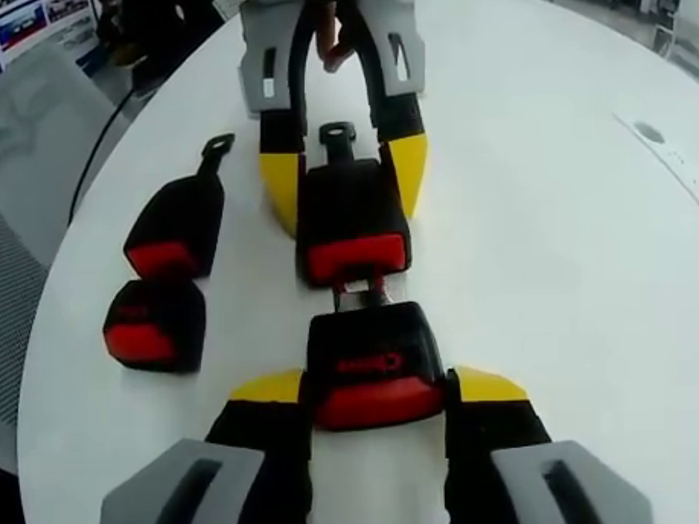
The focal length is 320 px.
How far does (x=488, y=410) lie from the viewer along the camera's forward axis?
0.254ft

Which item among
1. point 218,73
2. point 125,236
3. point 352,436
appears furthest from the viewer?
point 218,73

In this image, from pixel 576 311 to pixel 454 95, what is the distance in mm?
230

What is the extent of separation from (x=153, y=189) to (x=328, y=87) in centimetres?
20.5

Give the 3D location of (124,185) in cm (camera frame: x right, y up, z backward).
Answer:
(-23.0, 7.2, -26.2)

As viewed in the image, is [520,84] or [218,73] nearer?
[520,84]

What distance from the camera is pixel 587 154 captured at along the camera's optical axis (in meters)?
0.195

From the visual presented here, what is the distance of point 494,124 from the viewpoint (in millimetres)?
229

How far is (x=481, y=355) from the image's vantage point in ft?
0.423

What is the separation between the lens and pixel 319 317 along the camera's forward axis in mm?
133

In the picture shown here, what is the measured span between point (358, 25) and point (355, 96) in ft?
0.500

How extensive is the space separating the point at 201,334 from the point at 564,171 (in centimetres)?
25.2

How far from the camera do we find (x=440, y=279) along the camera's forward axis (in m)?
0.155

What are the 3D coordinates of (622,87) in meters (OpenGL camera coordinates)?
(0.370, 0.229, -0.269)

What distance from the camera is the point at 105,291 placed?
0.599ft

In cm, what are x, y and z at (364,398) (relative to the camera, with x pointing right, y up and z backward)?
(0.5, -4.8, -10.6)

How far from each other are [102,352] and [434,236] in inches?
8.53

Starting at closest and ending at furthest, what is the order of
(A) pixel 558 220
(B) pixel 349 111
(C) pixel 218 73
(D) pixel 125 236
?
(A) pixel 558 220
(D) pixel 125 236
(B) pixel 349 111
(C) pixel 218 73

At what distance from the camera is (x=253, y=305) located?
6.36 inches

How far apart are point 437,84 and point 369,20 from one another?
18.4 centimetres

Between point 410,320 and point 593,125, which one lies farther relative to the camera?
point 593,125

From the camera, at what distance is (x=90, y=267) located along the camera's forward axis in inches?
7.89

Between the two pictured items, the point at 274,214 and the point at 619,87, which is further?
the point at 619,87
